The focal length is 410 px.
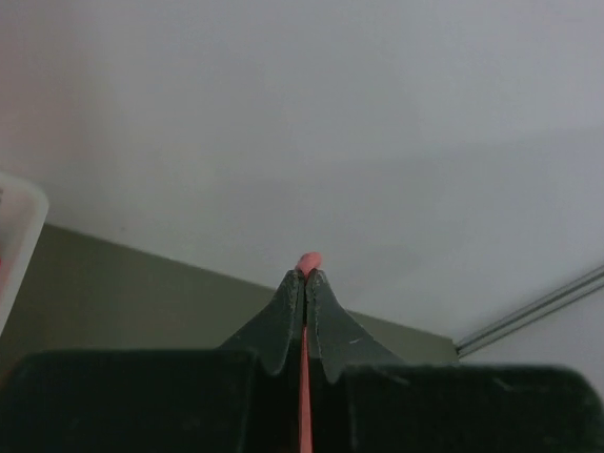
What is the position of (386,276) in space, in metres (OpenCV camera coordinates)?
(0.161, 0.096, 0.780)

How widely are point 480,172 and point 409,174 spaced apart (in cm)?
10.5

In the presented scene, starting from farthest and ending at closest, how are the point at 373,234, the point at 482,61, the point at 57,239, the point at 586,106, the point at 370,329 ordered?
the point at 370,329 → the point at 373,234 → the point at 57,239 → the point at 586,106 → the point at 482,61

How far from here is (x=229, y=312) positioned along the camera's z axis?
0.685 metres

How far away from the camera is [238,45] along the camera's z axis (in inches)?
16.52

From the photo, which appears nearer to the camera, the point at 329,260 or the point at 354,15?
the point at 354,15

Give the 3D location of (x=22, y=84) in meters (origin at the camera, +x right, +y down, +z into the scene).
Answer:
(-0.295, -0.150, 0.431)

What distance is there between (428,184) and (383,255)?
176 millimetres

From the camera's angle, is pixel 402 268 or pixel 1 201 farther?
pixel 402 268

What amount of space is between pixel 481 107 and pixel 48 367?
553 millimetres

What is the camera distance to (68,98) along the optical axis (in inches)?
17.59

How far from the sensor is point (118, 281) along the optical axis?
0.603 metres

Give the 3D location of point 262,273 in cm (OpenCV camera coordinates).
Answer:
(-7.0, 8.5, 73.8)

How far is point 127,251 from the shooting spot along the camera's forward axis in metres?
0.641

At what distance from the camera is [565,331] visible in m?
0.861

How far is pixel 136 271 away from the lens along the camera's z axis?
63.0cm

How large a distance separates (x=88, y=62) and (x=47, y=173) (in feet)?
0.592

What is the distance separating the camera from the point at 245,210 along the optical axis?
609mm

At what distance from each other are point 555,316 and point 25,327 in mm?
974

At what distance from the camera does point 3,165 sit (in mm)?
506

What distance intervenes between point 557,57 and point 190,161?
451mm

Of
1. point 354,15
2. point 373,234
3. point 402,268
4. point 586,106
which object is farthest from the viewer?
point 402,268
